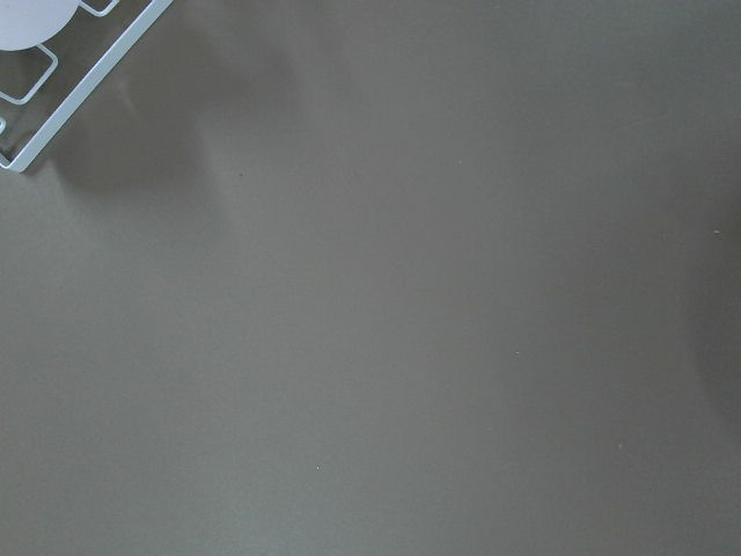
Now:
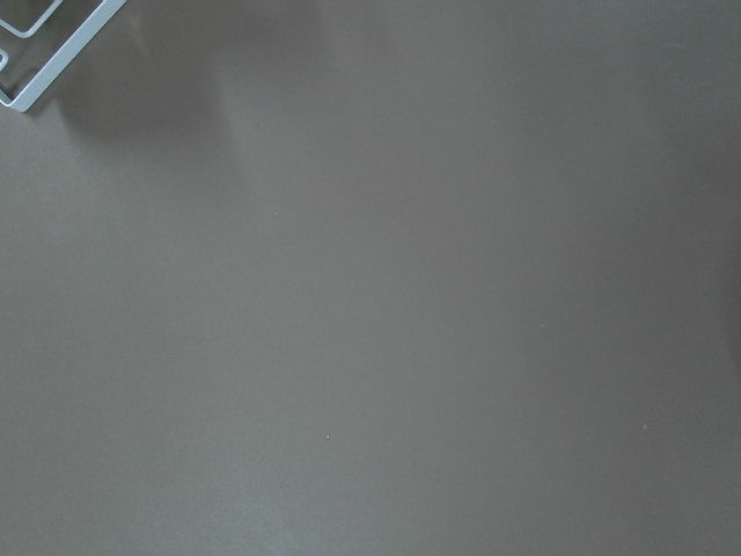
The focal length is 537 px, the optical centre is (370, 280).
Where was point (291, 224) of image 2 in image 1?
[275, 266]
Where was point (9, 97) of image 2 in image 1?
[8, 159]
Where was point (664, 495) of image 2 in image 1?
[645, 510]
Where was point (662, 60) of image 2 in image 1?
[616, 97]
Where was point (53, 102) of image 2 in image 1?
[49, 162]
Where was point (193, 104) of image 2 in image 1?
[180, 158]
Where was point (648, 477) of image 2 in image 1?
[629, 494]
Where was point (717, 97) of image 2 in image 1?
[669, 129]
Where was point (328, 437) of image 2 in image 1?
[320, 468]
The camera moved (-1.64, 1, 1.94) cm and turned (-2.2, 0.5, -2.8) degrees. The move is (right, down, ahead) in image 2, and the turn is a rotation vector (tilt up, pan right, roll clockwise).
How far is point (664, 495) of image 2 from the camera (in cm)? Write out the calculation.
Match in image 1: (645, 510)
Lens distortion: small
Corrected for the turn = (645, 510) rotated by (2.2, -0.5, 2.8) degrees = (624, 498)
Parallax in x = 624 - 664 = -40 px
Pixels from centre = 624 - 370 = 254 px
Depth = (focal length * move right - pixels from centre * move ahead) / parallax = (537 * (-1.64) - 254 * 1.94) / (-40) = (-880.68 - 492.76) / (-40) = -1373.44 / (-40) = 34.3 cm
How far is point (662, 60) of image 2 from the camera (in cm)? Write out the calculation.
Match in image 1: (616, 97)
Lens distortion: small
Corrected for the turn = (616, 97) rotated by (2.2, -0.5, 2.8) degrees = (623, 87)
Parallax in x = 623 - 662 = -39 px
Pixels from centre = 623 - 370 = 253 px
Depth = (focal length * move right - pixels from centre * move ahead) / parallax = (537 * (-1.64) - 253 * 1.94) / (-39) = (-880.68 - 490.82) / (-39) = -1371.5 / (-39) = 35.2 cm
